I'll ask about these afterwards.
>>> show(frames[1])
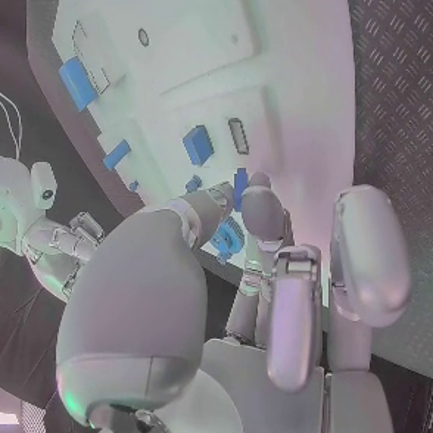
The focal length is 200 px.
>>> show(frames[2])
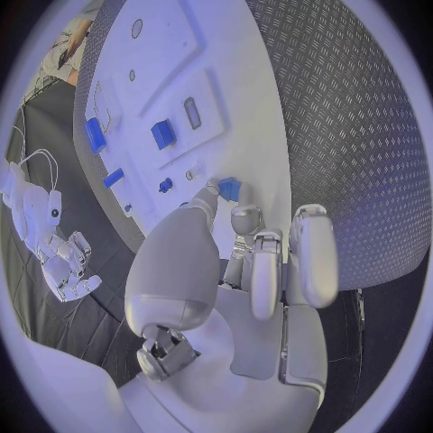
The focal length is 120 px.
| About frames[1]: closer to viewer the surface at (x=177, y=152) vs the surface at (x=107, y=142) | the surface at (x=177, y=152) |
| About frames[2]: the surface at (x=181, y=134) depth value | 0.108 m |
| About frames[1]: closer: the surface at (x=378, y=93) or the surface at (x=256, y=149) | the surface at (x=378, y=93) |
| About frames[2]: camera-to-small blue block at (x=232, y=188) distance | 0.119 m |
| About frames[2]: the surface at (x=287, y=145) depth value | 0.091 m |
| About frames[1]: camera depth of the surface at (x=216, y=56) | 0.111 m |
